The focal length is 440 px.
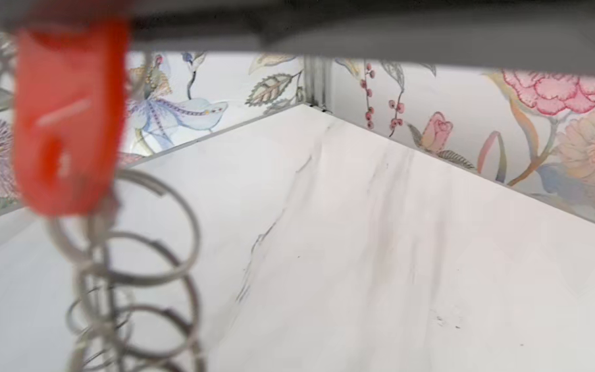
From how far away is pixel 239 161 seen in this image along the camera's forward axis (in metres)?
0.644

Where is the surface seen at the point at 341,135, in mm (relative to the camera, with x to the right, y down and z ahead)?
(74, -74, 710)

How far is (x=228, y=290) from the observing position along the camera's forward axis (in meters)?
0.440

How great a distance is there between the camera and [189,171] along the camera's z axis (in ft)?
2.048

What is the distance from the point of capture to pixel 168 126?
0.720 metres

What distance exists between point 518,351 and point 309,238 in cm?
24.5

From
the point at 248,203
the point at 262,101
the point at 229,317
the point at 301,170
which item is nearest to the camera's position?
the point at 229,317

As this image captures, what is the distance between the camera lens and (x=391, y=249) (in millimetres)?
476

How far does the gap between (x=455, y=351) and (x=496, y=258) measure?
0.458 ft

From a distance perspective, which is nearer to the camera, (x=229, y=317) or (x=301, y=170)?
(x=229, y=317)

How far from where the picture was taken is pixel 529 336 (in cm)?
36.2

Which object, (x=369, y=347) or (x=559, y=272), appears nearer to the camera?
(x=369, y=347)

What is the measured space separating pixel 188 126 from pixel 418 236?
1.317ft

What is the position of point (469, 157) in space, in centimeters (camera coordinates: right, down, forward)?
(28.4, -4.6, 69.3)

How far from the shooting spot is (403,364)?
35.3 centimetres

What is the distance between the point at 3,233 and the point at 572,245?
602 millimetres

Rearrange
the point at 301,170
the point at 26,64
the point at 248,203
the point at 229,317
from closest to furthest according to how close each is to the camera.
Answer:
1. the point at 26,64
2. the point at 229,317
3. the point at 248,203
4. the point at 301,170

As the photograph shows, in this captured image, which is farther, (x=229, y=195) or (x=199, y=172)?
(x=199, y=172)

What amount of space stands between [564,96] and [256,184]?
1.412ft

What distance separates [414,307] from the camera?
0.403 meters

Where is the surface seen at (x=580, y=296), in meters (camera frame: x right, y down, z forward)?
(0.288, 0.107, 0.395)

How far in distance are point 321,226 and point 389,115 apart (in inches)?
13.45

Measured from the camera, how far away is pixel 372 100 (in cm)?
80.3
